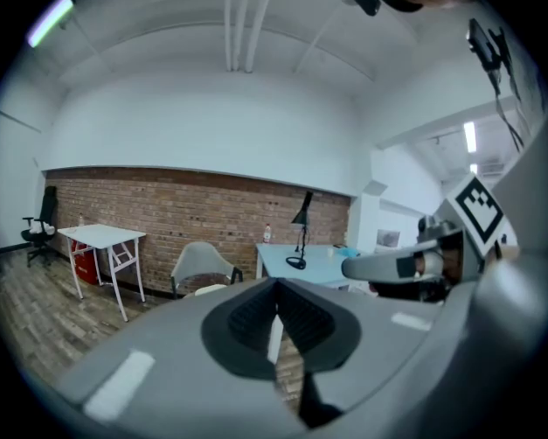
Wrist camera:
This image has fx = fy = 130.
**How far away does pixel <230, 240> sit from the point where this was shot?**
around 1.31 m

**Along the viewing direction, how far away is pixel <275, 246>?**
around 1.38 m

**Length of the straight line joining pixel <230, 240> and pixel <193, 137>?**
around 1.07 m

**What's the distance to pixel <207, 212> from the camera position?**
around 1.23 m

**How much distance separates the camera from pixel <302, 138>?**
around 1.31 m

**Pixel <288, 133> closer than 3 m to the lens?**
yes

